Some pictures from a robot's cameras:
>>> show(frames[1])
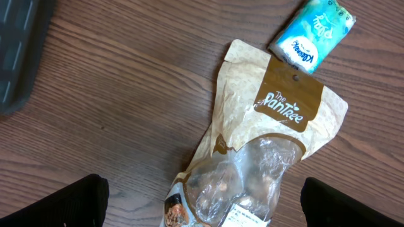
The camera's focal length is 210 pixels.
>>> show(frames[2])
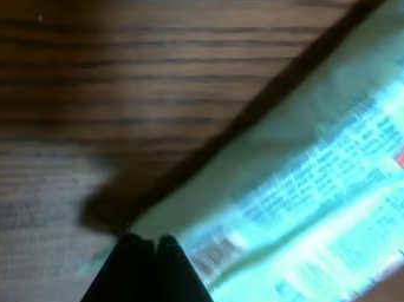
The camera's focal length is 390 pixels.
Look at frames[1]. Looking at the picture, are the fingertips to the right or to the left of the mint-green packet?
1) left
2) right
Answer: 1)
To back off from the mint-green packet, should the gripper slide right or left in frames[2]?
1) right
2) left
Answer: 2)
